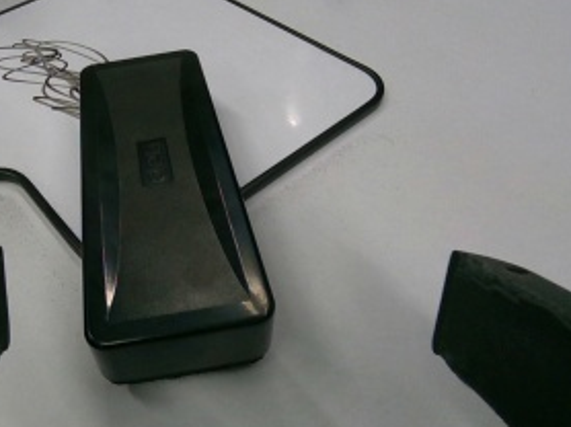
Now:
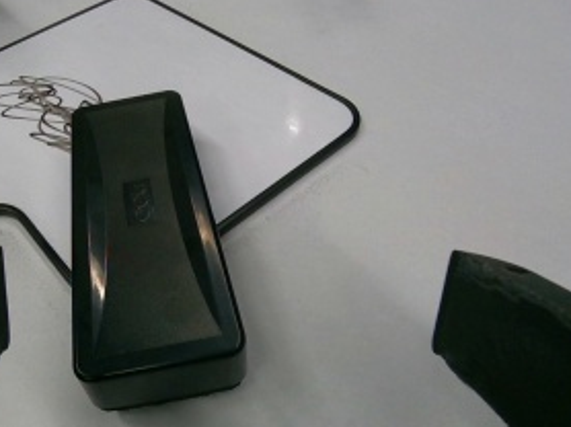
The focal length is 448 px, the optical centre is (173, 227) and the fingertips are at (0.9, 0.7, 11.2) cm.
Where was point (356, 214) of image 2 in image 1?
[381, 185]
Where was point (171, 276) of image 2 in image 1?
[191, 238]
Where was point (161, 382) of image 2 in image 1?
[180, 352]
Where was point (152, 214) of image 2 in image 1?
[169, 174]
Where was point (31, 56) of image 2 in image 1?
[35, 19]
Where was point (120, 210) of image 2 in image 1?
[134, 170]
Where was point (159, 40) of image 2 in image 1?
[170, 5]
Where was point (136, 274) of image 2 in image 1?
[153, 236]
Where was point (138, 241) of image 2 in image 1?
[154, 202]
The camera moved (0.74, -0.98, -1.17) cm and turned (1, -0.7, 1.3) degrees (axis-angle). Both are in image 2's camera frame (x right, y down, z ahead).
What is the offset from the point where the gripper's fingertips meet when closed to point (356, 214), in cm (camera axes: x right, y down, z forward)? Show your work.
Same point in image 1: (381, 185)
Lens distortion: small
Corrected for the turn = (381, 185) rotated by (-1, 0.7, -1.3) degrees = (386, 188)
Shift in x = 386 - 356 = 30 px
Pixels from centre = 386 - 173 = 213 px
Depth = (focal length * move right - pixels from centre * move ahead) / shift = (448 * 0.74 - 213 * (-1.17)) / 30 = (331.52 - (-249.21)) / 30 = 580.73 / 30 = 19.4 cm
Right of the camera = (x - centre x) * depth / focal length = (356 - 173) * 19.4 / 448 = 7.9 cm
Down from the camera = (y - centre y) * depth / focal length = (214 - 227) * 19.4 / 448 = -0.6 cm
From the fingertips = (right, down, depth) - fingertips = (7.9, -0.6, 19.4) - (0.9, 0.7, 11.2) = (7.0, -1.3, 8.2) cm
Would the fingertips close on that exact spot? no
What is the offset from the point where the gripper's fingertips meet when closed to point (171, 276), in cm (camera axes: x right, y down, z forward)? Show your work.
Same point in image 1: (191, 238)
Lens distortion: small
Corrected for the turn = (191, 238) rotated by (-1, 0.7, -1.3) degrees = (197, 245)
Shift in y = 245 - 276 = -31 px
Pixels from centre = 245 - 227 = 18 px
Depth = (focal length * move down - pixels from centre * move ahead) / shift = (448 * (-0.98) - 18 * (-1.17)) / (-31) = (-439.04 - (-21.06)) / (-31) = -417.98 / (-31) = 13.5 cm
Right of the camera = (x - centre x) * depth / focal length = (171 - 173) * 13.5 / 448 = -0.1 cm
Down from the camera = (y - centre y) * depth / focal length = (276 - 227) * 13.5 / 448 = 1.5 cm
From the fingertips = (right, down, depth) - fingertips = (-0.1, 1.5, 13.5) - (0.9, 0.7, 11.2) = (-1.0, 0.8, 2.3) cm
Would the fingertips close on that exact spot? no
